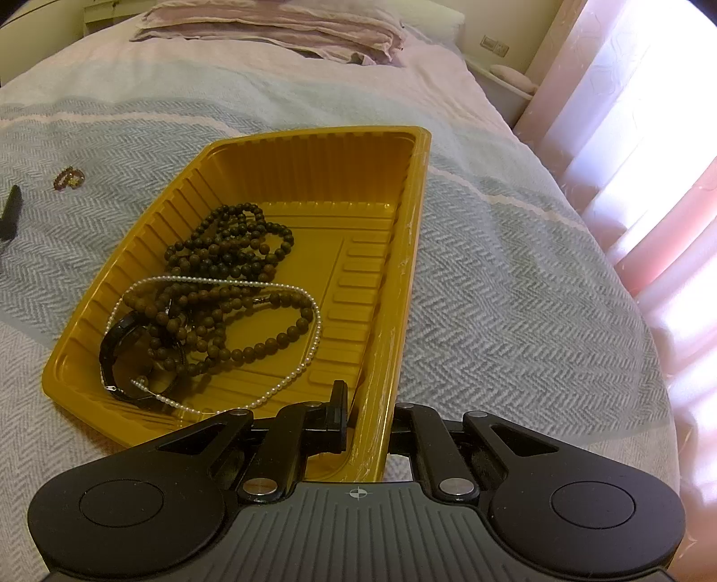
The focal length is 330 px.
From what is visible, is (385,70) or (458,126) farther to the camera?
(385,70)

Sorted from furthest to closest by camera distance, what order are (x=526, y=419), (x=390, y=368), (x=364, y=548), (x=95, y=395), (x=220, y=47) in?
(x=220, y=47)
(x=526, y=419)
(x=95, y=395)
(x=390, y=368)
(x=364, y=548)

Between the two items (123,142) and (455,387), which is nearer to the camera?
(455,387)

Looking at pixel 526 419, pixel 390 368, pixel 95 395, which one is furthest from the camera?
pixel 526 419

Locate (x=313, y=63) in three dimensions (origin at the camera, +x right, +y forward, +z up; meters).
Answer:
(-0.101, 0.593, 0.548)

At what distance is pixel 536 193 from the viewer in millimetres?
457

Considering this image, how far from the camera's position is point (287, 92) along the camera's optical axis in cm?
46.5

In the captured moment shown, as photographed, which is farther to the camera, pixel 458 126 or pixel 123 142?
pixel 458 126

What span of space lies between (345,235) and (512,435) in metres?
0.207

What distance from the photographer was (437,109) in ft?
1.968

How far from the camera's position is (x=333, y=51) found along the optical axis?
64.4 cm

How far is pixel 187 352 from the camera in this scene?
18.5 cm

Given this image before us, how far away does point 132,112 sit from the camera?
1.087ft

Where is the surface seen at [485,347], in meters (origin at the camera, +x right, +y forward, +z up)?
(0.102, 0.255, -0.030)

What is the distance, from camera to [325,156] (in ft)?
0.855

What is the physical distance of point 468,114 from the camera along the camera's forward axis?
0.635 m

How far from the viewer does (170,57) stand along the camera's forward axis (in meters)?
0.476

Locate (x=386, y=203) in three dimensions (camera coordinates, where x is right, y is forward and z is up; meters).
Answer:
(0.023, 0.272, 0.089)

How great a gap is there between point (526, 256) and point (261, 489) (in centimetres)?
37.0

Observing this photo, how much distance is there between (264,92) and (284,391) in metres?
0.493

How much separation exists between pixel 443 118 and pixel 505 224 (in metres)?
0.334

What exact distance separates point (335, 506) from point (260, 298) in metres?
0.187

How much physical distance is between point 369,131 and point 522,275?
0.212m
